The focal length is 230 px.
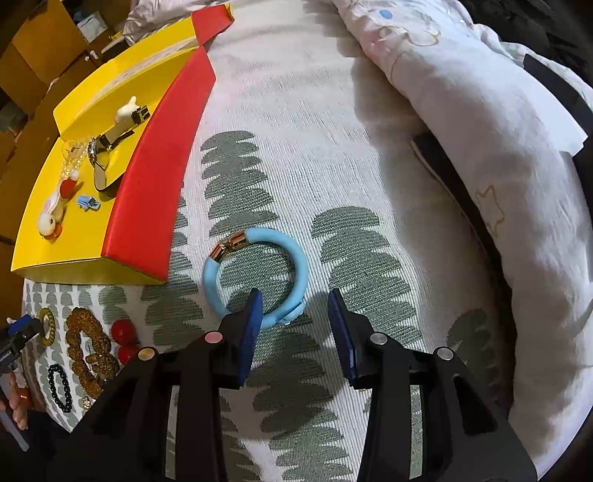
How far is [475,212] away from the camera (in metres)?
0.14

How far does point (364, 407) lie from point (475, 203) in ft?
0.48

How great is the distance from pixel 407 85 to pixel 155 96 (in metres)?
0.31

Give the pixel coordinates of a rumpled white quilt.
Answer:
(481, 129)

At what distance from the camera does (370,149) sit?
0.552 feet

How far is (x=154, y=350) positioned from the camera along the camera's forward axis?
64 mm

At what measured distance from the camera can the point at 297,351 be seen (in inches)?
4.76

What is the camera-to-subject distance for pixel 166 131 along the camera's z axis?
138mm

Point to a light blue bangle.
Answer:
(302, 265)

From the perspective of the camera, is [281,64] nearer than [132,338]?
No

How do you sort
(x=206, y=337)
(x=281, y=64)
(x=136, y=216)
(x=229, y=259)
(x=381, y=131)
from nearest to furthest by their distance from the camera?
(x=206, y=337) → (x=136, y=216) → (x=229, y=259) → (x=381, y=131) → (x=281, y=64)

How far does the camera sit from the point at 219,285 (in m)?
0.14

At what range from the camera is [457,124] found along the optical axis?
0.11 metres

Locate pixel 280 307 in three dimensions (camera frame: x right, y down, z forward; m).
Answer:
(-0.007, 0.037, 0.120)

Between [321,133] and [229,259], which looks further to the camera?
[321,133]

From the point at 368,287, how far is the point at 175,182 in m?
0.15

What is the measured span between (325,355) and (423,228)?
0.11 m

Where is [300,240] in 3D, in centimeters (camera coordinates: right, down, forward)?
(0.5, 0.1, 14.1)

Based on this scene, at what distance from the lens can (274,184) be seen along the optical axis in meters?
0.16
